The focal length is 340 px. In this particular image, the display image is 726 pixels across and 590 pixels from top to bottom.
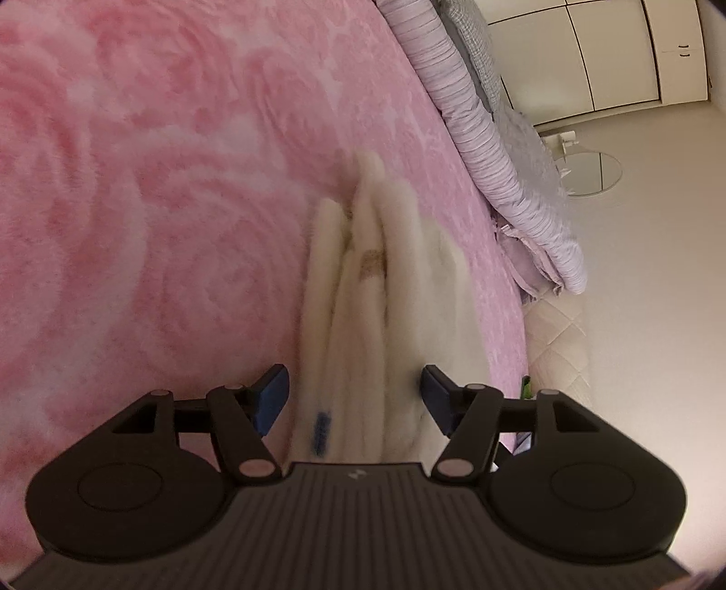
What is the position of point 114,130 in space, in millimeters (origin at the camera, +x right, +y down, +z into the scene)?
(-100, -65, 101)

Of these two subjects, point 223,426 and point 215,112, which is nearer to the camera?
point 223,426

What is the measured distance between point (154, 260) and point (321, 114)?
20.8 cm

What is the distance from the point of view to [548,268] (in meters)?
1.078

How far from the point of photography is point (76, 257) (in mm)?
85

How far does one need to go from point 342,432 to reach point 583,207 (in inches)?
76.87

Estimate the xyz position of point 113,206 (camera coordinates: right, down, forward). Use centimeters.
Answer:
(-9.1, -3.1, 10.0)

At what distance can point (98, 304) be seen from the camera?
0.297 ft

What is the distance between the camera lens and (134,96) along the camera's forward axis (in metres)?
0.109

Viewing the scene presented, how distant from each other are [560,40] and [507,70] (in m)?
0.454

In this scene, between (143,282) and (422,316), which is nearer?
(143,282)

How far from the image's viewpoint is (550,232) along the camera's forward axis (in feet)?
2.981

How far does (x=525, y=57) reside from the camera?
62.61 inches

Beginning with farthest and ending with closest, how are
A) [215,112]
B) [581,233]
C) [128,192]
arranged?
[581,233], [215,112], [128,192]

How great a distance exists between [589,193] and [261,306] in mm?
2039

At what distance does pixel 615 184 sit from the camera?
4.832 feet

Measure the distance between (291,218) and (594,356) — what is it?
146.7 cm

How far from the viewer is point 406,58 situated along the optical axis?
1.914ft

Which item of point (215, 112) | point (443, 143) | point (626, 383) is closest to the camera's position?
point (215, 112)

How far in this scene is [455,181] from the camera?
0.670 metres

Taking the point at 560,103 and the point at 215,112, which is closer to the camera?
the point at 215,112

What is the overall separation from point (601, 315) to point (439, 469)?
1611mm

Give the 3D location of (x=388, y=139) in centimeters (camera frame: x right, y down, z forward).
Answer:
(4.0, -18.9, 39.6)
